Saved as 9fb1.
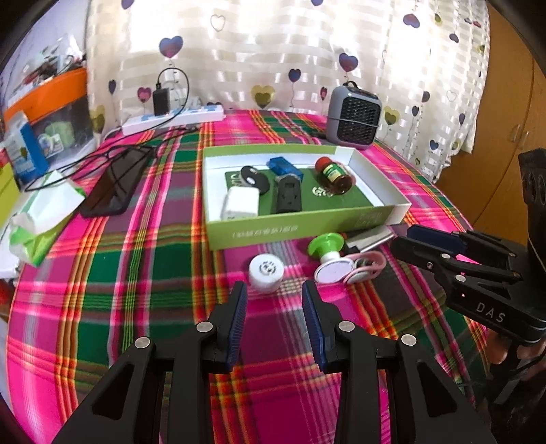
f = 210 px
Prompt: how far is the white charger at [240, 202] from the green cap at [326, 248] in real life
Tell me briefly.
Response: Somewhere around 92 mm.

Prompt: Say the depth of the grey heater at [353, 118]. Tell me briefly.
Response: Approximately 351 mm.

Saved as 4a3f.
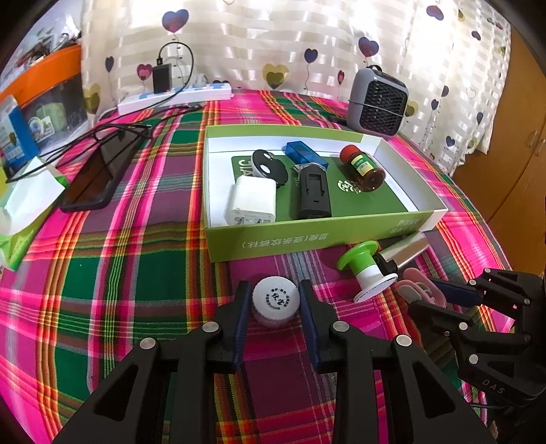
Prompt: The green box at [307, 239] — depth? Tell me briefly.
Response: That's 141 mm.

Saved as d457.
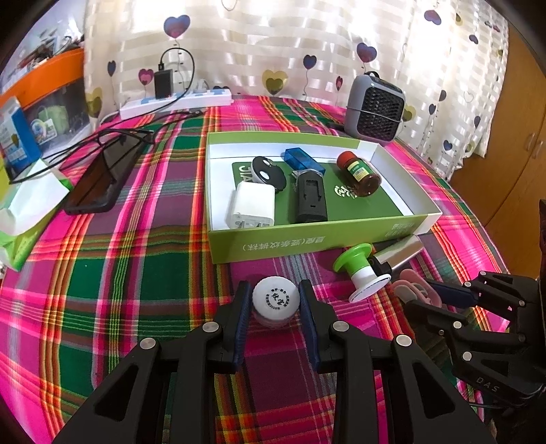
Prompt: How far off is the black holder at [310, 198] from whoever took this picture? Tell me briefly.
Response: 175 mm or so.

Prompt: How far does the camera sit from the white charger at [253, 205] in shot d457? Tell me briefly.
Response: Roughly 159 mm.

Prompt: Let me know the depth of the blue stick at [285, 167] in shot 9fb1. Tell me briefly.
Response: About 271 mm from the camera.

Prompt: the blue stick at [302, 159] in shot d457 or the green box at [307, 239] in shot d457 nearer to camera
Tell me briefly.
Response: The green box, by the look of it.

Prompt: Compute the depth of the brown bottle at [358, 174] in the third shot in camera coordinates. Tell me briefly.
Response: Estimated at 209 mm.

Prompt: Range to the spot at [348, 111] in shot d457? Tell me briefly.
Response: Looks like 320 mm.

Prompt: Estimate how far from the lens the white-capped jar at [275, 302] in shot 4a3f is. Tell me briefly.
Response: 109 mm from the camera.

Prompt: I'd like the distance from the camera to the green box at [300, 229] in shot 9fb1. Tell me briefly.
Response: Maybe 195 mm.

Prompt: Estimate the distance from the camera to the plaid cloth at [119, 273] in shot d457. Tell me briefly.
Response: Roughly 126 mm.

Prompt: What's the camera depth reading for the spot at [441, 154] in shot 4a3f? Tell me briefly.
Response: The depth is 677 mm.

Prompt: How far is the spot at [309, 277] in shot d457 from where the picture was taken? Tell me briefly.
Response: 150 mm, roughly.

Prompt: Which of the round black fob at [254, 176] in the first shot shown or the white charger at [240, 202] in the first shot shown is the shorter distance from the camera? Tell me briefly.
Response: The white charger sits closer.

